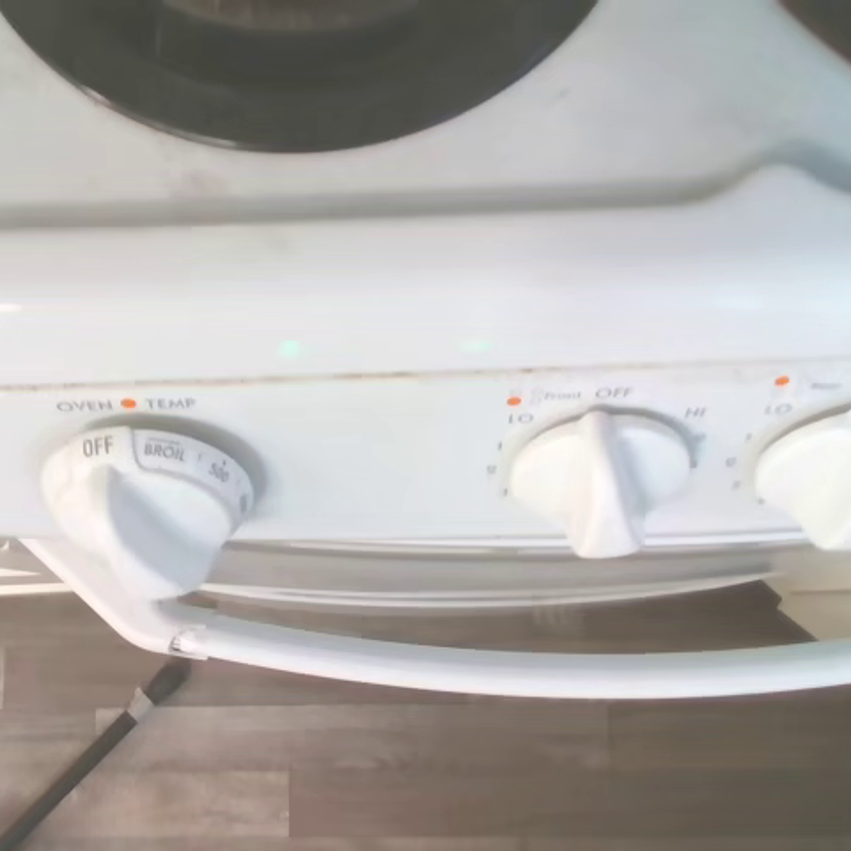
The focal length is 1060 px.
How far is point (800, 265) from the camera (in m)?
0.262
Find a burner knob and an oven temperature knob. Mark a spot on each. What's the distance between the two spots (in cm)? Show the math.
Burner knob: pixel (601, 479), depth ≈ 30.3 cm
Oven temperature knob: pixel (149, 497), depth ≈ 32.3 cm
Offset in the image plane ≈ 13.2 cm
Depth offset = 32.3 − 30.3 = 2.0 cm
Straight-line distance = √(offset in the image plane² + depth offset²) = √(13.2² + 2.0²) = 13.4 cm
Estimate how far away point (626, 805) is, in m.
1.146
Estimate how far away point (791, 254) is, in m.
0.262
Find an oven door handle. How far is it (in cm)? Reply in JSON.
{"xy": [483, 660], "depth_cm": 39.9}
